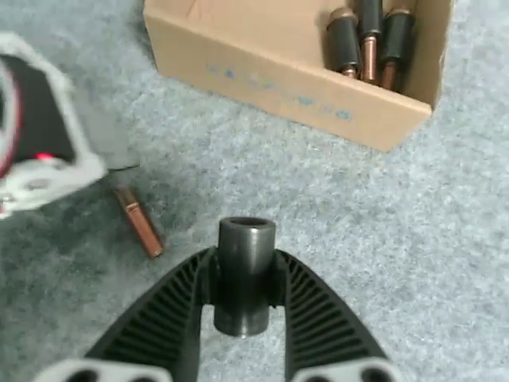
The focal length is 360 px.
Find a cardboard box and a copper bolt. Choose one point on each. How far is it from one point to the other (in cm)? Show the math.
Cardboard box: at (253, 52), depth ≈ 17.5 cm
Copper bolt: at (138, 219), depth ≈ 18.6 cm
Difference in the image plane ≈ 10.2 cm
Depth difference = 18.6 - 17.5 = 1.1 cm
Straight-line distance = √(difference in the image plane² + depth difference²) = √(10.2² + 1.1²) = 10.3 cm
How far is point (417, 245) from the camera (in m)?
0.210
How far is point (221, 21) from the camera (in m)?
0.236
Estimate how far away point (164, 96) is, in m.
0.216
